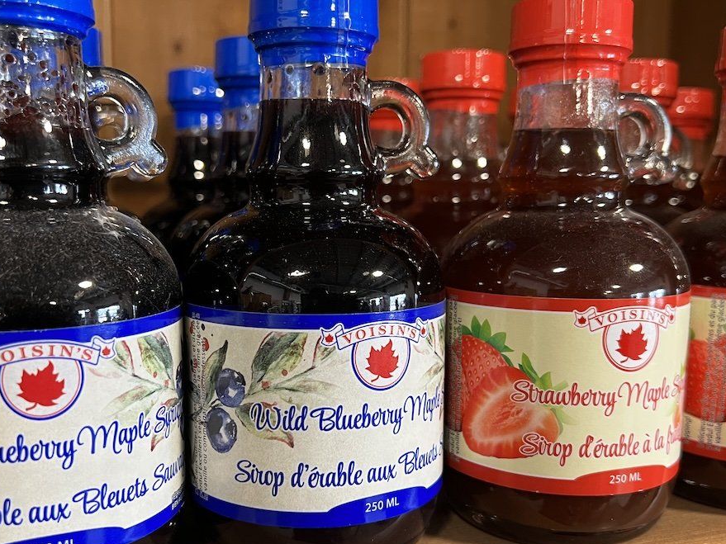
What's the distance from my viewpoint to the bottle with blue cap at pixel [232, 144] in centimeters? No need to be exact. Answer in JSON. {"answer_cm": 41}
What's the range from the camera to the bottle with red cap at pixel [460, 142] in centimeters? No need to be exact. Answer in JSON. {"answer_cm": 44}
